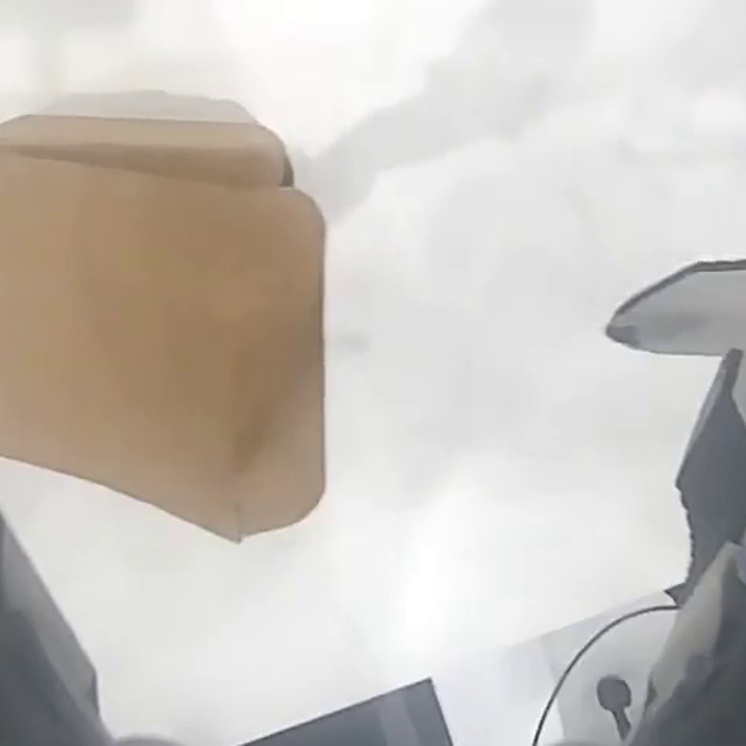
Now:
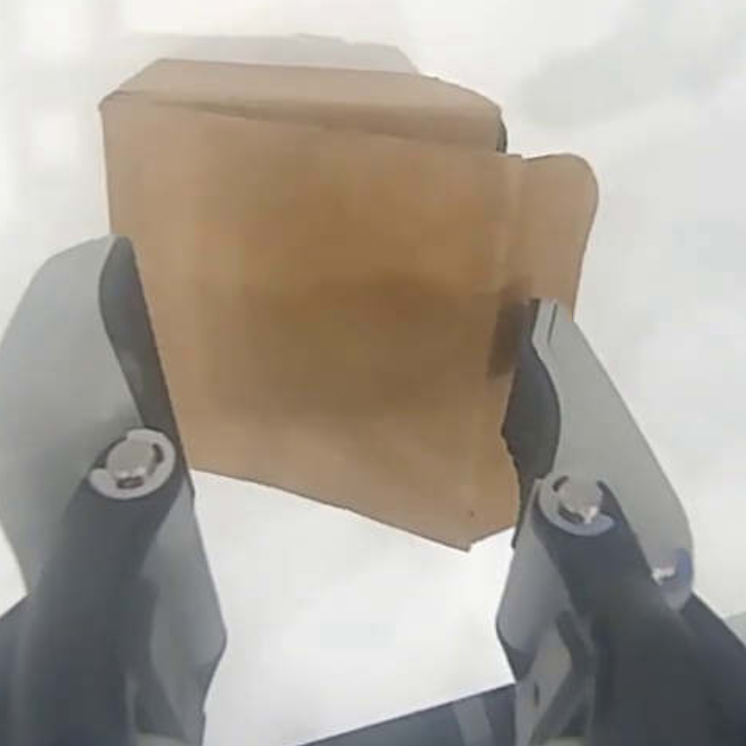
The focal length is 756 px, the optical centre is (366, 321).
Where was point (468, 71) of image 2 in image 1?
[302, 122]
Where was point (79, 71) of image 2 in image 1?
out of view
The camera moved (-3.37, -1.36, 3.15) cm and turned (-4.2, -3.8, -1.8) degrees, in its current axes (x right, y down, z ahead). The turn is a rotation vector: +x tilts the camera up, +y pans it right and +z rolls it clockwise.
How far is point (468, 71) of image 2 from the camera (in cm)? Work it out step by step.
In image 1: (302, 122)
Lens distortion: small
Without the rotation = (302, 122) rotated by (4.2, 3.8, 1.8) degrees = (359, 61)
Parallax in x = 359 - 468 = -109 px
Pixels from centre = 359 - 366 = -7 px
Depth = (focal length * move right - pixels from centre * move ahead) / parallax = (756 * (-3.37) - (-7) * 3.15) / (-109) = (-2547.72 - (-22.05)) / (-109) = -2525.67 / (-109) = 23.2 cm
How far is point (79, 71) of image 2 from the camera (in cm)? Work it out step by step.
In image 1: out of view, so can't triangulate
Estimated depth ≈ 21.1 cm
